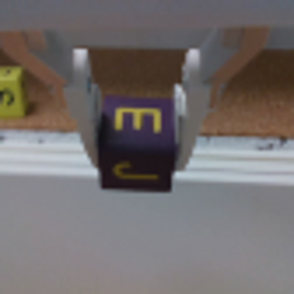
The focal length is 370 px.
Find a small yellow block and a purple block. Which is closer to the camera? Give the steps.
Small yellow block: at (12, 99), depth ≈ 31.9 cm
Purple block: at (138, 148), depth ≈ 18.3 cm
Compare the depths: 18.3 < 31.9
Closer: purple block
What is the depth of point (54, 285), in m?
0.30
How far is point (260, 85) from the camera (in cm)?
39.7
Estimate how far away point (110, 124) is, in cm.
18.8
